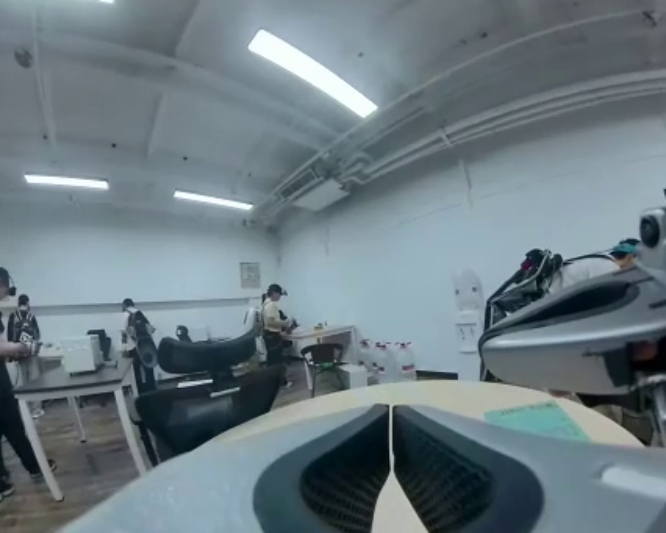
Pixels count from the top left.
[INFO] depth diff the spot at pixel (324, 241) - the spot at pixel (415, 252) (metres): 1.30
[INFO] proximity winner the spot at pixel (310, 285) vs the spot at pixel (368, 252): spot at pixel (368, 252)
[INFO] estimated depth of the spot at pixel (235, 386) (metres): 0.69
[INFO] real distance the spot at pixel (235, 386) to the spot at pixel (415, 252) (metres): 2.60
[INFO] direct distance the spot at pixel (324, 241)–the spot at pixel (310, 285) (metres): 0.83
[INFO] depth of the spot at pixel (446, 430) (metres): 0.06
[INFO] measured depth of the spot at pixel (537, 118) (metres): 1.55
